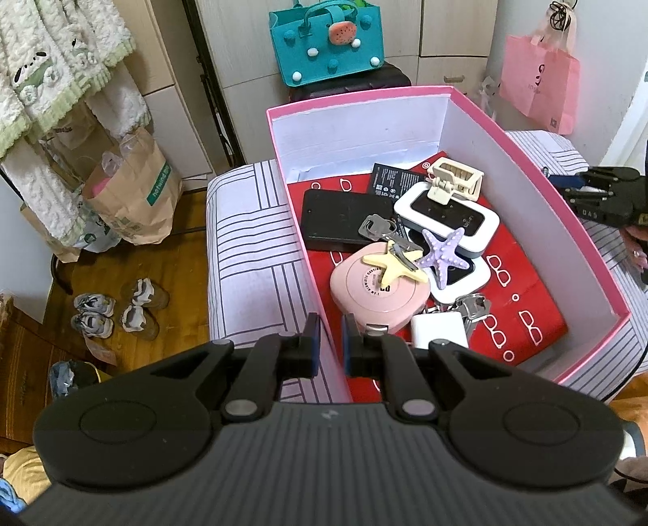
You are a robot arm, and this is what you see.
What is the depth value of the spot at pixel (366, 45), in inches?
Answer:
~27.0 inches
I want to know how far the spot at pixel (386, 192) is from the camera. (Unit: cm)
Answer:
~31.0 centimetres
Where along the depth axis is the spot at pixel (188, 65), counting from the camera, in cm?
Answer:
~90.1 centimetres
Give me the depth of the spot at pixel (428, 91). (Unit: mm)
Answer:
~277 millimetres
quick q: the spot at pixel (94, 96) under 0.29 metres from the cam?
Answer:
no
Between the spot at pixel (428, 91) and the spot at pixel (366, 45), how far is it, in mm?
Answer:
~566 millimetres
